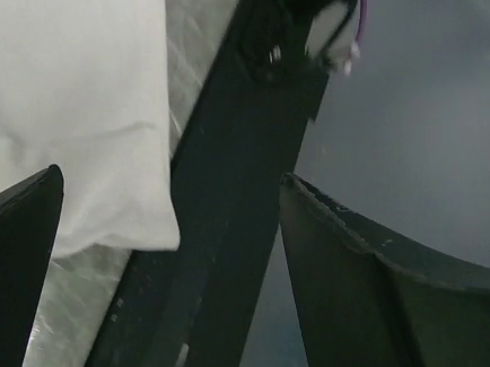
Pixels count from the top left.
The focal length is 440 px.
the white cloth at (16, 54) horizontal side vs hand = Left
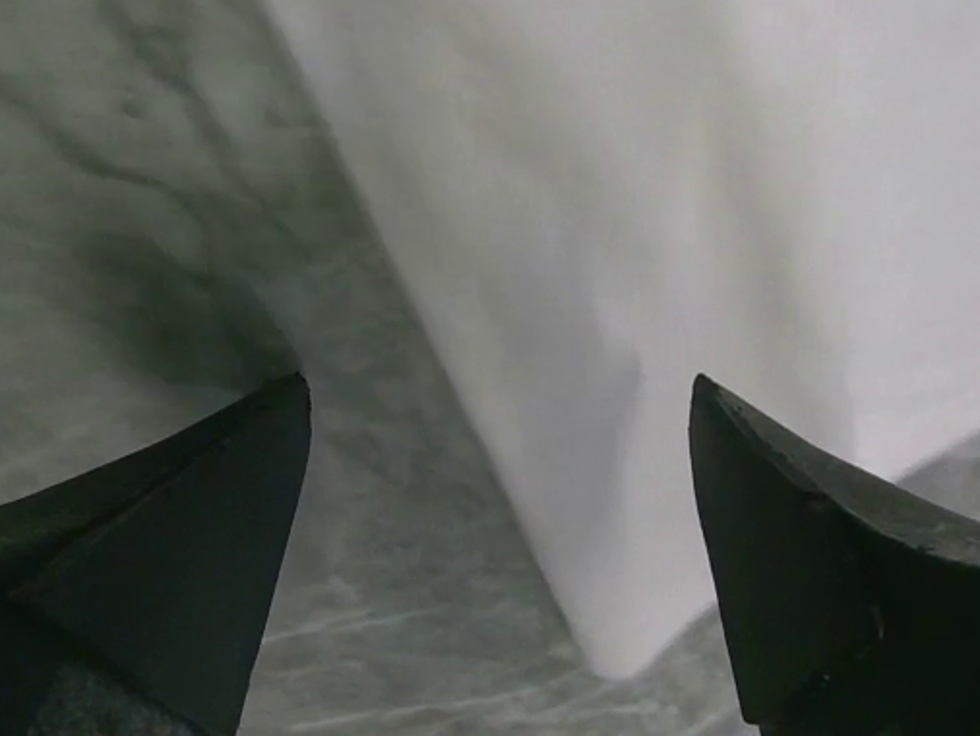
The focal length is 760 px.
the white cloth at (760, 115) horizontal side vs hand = Right
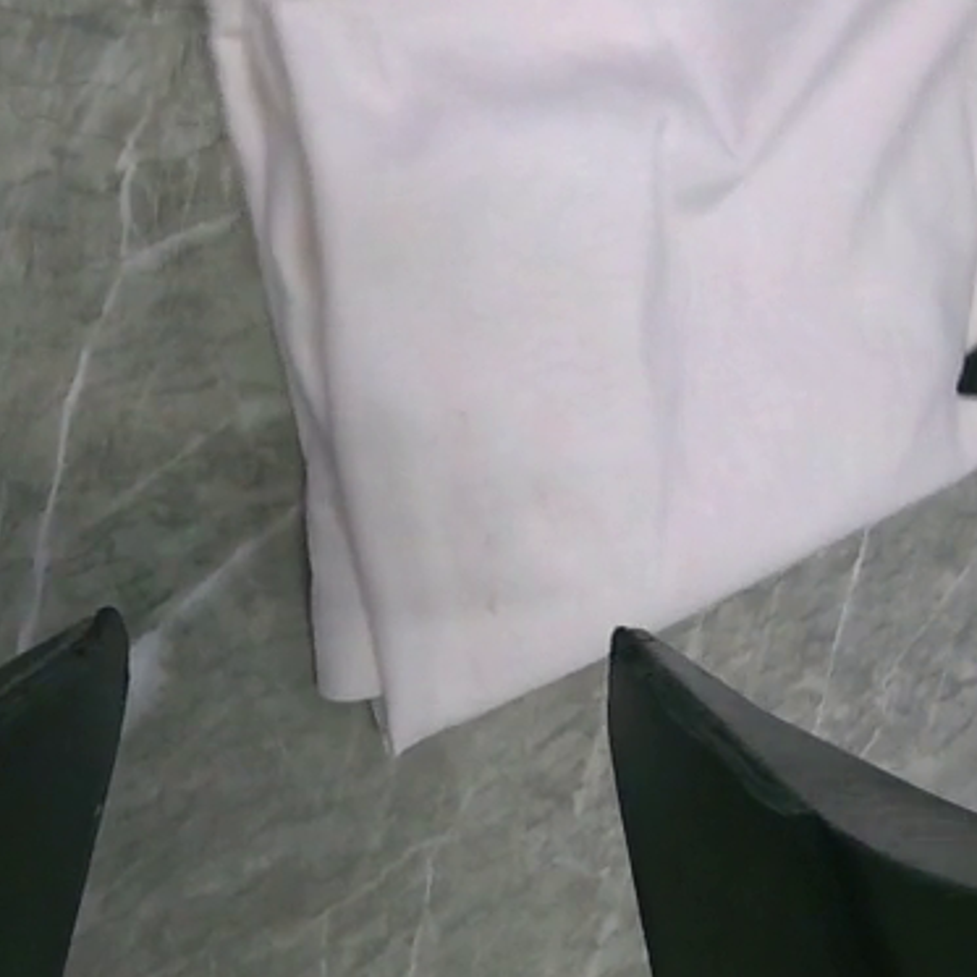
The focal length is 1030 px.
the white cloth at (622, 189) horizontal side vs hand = Right
